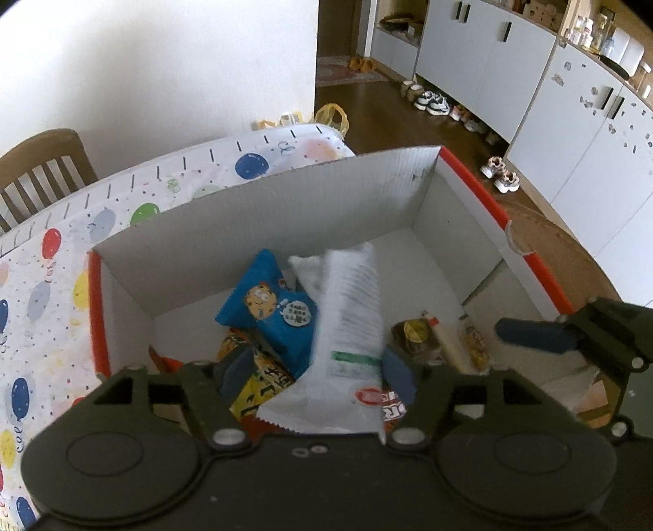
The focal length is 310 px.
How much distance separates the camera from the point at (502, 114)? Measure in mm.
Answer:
1376 millimeters
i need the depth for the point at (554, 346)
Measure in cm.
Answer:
13.4 centimeters
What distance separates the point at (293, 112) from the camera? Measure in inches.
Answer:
41.6 inches
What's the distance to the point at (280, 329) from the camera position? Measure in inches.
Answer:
8.1 inches
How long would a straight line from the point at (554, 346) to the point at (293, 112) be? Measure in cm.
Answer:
117.2 centimeters
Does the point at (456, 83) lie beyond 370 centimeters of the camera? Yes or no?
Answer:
no
